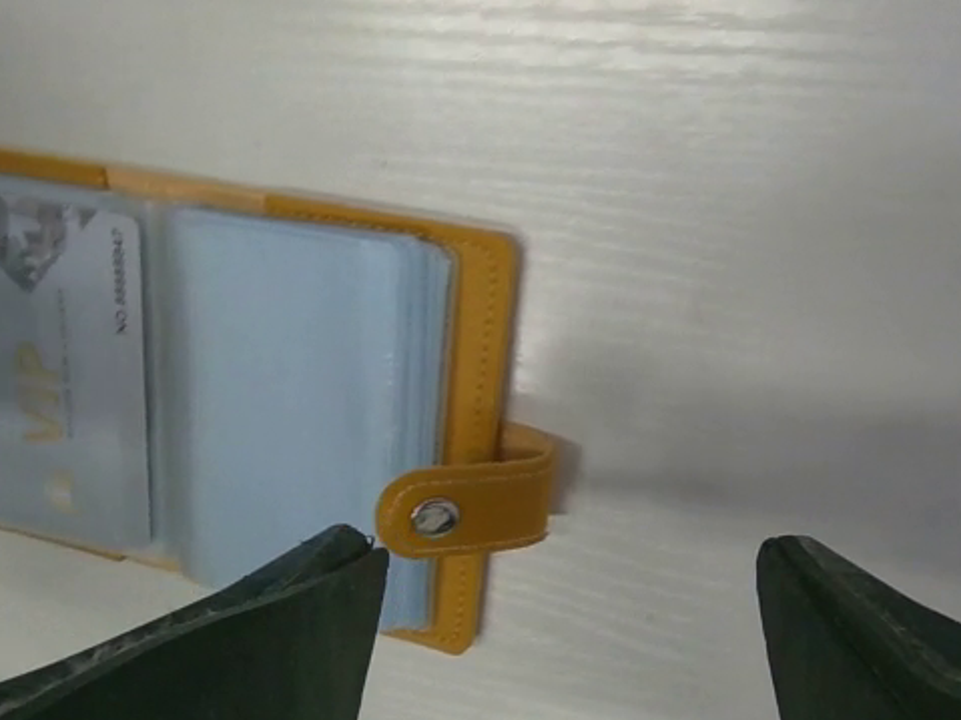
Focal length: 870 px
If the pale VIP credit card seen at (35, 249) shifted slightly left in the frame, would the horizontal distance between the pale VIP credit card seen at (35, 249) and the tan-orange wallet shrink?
no
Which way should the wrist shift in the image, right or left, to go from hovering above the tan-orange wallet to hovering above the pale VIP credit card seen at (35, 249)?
left
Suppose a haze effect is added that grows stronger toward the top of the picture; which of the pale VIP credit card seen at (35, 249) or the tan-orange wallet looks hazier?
the pale VIP credit card
